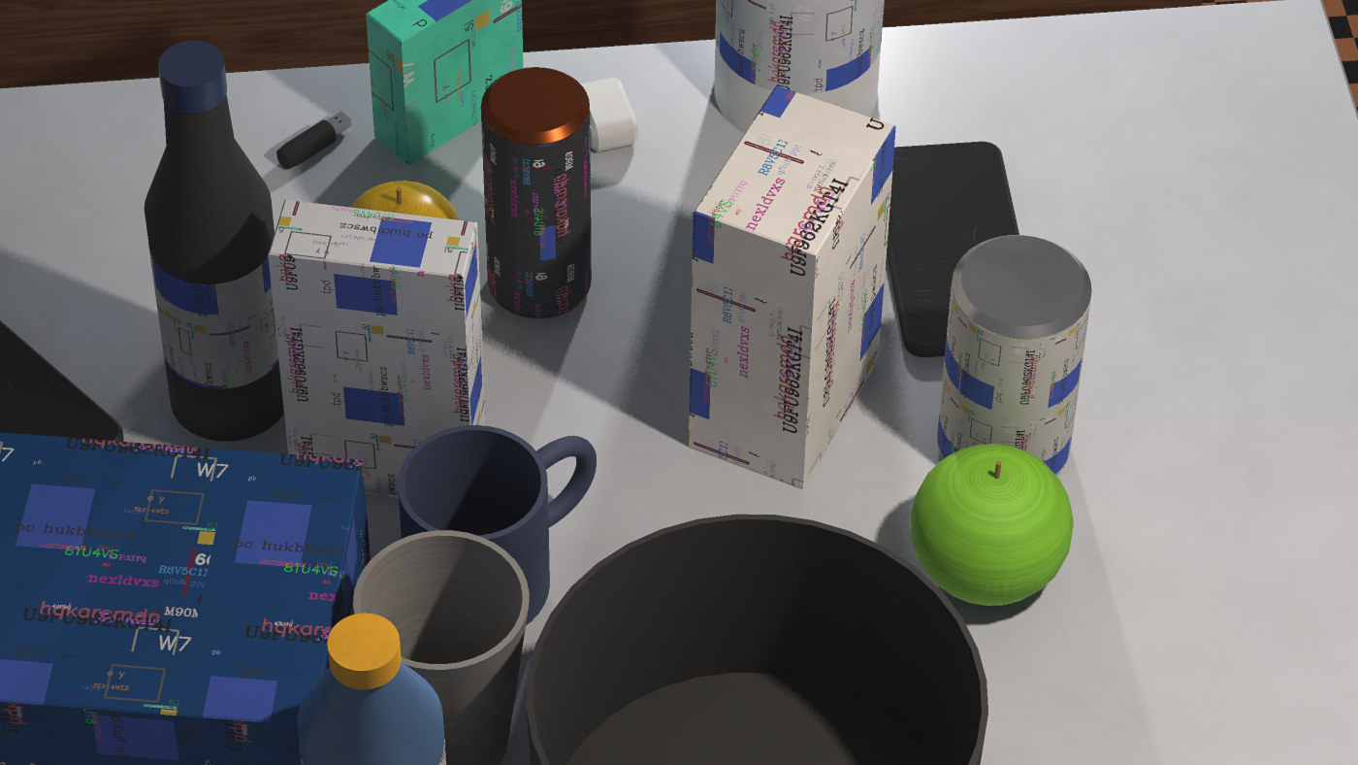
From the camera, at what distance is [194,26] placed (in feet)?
7.84

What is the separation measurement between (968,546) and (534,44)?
28.80 inches

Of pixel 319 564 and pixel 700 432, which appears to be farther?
pixel 700 432

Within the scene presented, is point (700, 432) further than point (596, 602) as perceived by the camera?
Yes

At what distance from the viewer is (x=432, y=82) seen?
200.4 cm

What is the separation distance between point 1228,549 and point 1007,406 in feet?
0.44

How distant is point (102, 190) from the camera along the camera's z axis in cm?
202.0

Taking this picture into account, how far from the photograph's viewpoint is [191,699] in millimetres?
1690

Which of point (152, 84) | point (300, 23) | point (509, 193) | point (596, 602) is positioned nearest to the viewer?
point (596, 602)

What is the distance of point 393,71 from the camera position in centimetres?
199.0

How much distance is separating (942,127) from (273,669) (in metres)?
0.55

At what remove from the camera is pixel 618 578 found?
1.73 metres

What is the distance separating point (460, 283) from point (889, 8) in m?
0.74

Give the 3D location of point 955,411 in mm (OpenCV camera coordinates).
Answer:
(134, 14, 1864)

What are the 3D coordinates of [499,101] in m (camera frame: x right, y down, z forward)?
(-0.087, -0.137, 1.878)

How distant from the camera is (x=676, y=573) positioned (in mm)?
1751

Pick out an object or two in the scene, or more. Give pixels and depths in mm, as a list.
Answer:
- can (537, 191): 1890 mm
- plug (610, 115): 2034 mm

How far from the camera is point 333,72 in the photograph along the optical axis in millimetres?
2080
